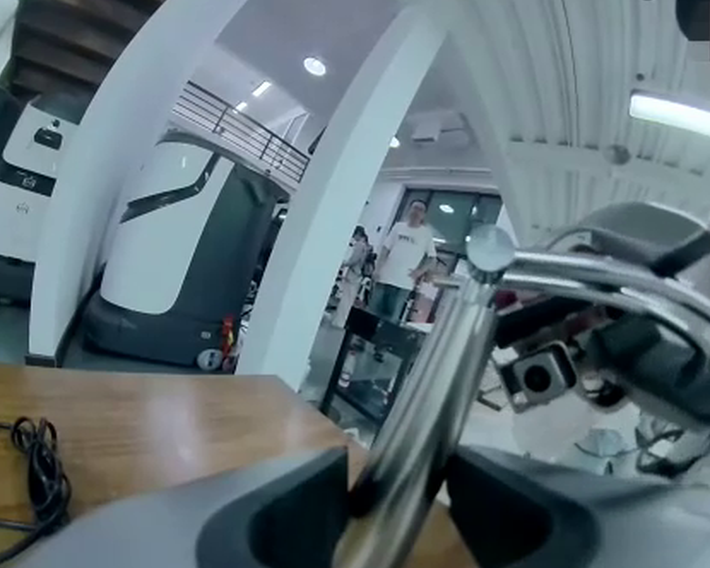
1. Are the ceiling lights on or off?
They are on
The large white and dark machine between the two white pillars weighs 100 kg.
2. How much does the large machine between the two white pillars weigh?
It weighs 100 kg.
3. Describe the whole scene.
This is an indoor workspace with white pillars, bright ceiling lights and large white and dark machines standing on the left. A wooden table with a coiled black cable is in front, and a gripper is around a shiny metal rod. A person in a white T-shirt stands in the background, with more equipment around the room.
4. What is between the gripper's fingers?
A shiny metal rod
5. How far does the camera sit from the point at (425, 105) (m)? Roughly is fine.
4.6 m.
